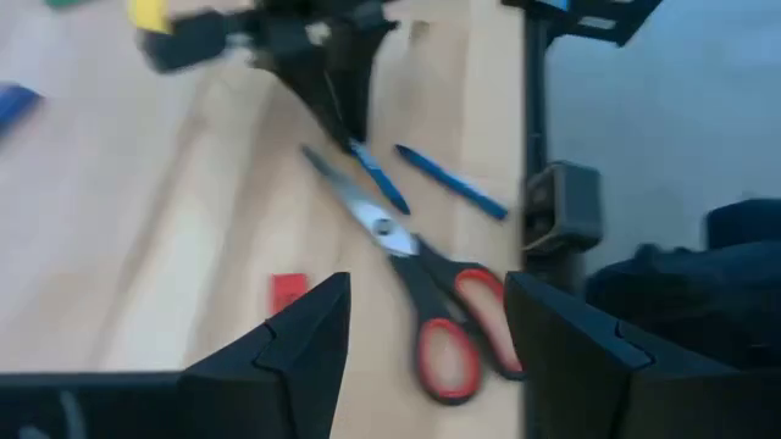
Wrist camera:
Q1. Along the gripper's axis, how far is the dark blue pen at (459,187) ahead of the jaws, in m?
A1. 0.157

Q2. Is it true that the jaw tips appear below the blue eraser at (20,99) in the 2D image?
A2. yes

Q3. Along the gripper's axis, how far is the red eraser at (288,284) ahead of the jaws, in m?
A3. 0.104

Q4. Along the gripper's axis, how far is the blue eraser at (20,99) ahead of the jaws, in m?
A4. 0.172

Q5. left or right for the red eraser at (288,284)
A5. left

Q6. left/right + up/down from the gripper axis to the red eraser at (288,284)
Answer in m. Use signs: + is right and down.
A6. [-0.071, 0.055]

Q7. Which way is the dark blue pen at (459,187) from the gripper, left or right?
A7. right

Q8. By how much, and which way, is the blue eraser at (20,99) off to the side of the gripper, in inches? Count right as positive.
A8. -10.1

